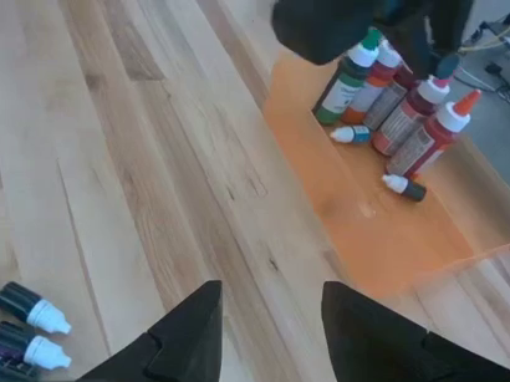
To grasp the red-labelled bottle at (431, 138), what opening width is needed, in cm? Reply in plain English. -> The red-labelled bottle at (431, 138) is roughly 3.2cm across.
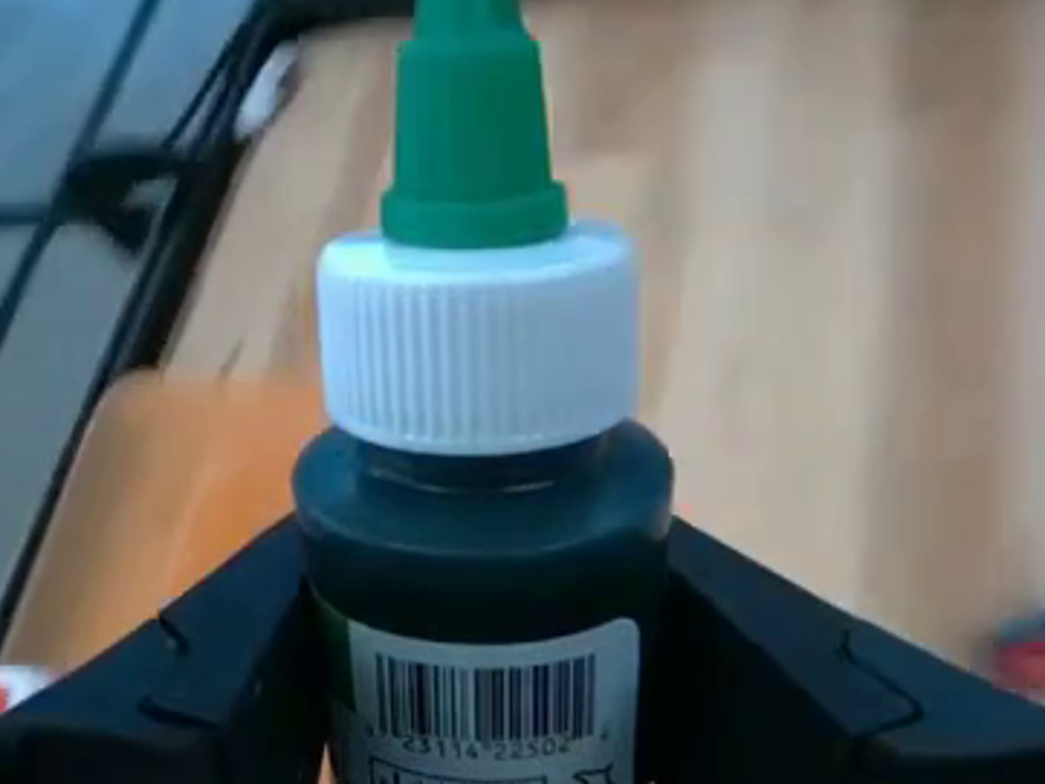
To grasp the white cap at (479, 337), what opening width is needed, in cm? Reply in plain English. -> The white cap at (479, 337) is roughly 1.5cm across.
